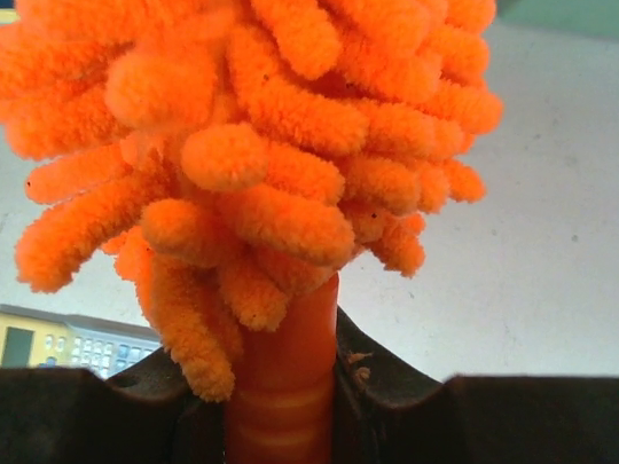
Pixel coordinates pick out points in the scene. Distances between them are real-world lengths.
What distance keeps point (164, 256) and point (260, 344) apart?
28mm

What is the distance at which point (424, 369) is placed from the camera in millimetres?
414

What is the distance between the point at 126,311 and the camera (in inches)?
15.26

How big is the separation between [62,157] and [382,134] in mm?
59

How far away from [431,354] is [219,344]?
0.364 m

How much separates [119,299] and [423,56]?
36.9 cm

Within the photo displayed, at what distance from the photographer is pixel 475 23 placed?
9.3 cm

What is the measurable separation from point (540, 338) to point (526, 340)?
1.3 cm

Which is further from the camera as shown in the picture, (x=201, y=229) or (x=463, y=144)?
(x=463, y=144)

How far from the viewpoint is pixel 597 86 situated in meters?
0.436

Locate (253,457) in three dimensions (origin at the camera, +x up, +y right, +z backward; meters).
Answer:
(-0.051, -0.012, -0.099)

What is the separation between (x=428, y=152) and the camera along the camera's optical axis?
8.6cm

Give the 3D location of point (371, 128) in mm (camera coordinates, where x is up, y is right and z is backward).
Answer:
(18, 11, -83)

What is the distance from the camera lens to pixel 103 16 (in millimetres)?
63

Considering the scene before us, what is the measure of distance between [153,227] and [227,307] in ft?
0.073

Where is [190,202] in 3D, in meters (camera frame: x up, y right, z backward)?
(0.005, -0.020, -0.077)

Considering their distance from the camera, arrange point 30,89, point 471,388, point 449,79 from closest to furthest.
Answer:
point 471,388 < point 30,89 < point 449,79

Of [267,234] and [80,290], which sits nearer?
[267,234]

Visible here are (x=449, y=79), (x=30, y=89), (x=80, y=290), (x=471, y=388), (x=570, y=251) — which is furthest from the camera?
(x=570, y=251)

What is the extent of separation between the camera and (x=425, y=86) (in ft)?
0.269

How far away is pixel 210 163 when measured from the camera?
0.070 m

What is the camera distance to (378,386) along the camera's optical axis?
79mm

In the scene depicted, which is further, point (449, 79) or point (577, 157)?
point (577, 157)
